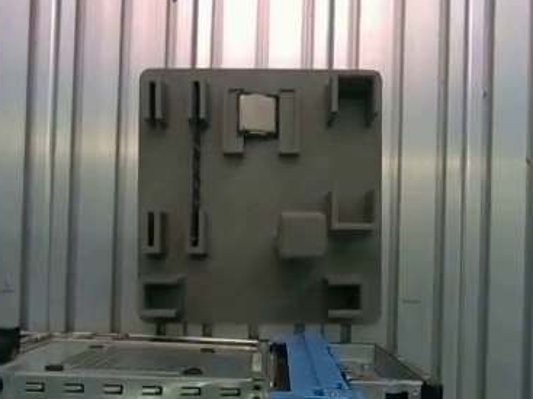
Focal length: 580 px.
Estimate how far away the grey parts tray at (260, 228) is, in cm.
49.5
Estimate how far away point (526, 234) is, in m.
0.503
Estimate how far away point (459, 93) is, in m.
0.504
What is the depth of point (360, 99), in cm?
49.1
